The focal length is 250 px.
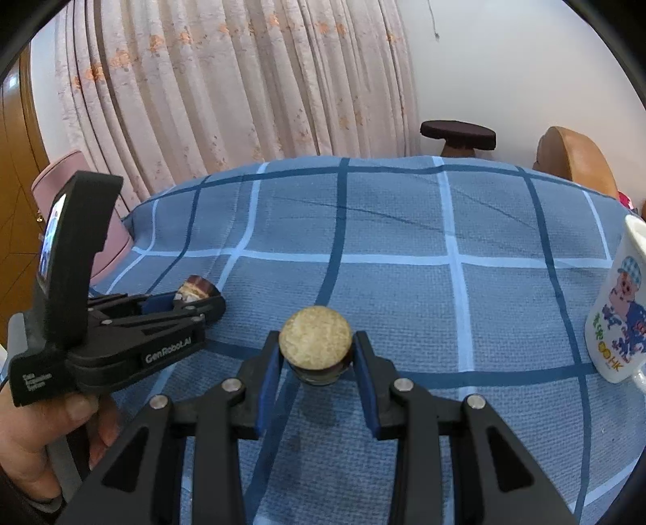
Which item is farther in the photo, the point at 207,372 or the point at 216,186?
the point at 216,186

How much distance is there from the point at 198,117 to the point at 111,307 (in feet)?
3.453

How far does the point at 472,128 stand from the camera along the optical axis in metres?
1.328

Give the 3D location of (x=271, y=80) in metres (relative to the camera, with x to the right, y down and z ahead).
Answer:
(-0.225, -1.001, 0.951)

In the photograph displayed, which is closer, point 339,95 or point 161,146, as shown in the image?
point 161,146

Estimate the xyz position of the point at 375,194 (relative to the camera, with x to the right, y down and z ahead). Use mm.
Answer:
(59, -81, 228)

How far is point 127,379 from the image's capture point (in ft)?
0.259

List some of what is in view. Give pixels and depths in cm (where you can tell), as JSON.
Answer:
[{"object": "white cartoon mug", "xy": [618, 319]}, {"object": "dark stool", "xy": [458, 135], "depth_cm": 130.4}, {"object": "brown chair", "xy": [573, 161]}]

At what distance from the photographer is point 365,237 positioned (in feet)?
0.728

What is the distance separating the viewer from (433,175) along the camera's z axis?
0.692 ft

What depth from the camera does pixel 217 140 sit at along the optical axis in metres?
0.940

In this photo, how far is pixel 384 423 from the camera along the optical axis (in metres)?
0.063

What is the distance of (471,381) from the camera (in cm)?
11.3

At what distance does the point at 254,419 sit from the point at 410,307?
0.134 metres

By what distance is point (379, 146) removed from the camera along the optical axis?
66.79 inches

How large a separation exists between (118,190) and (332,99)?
60.60 inches

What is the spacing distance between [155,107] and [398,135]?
181.3cm

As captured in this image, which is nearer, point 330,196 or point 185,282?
point 185,282
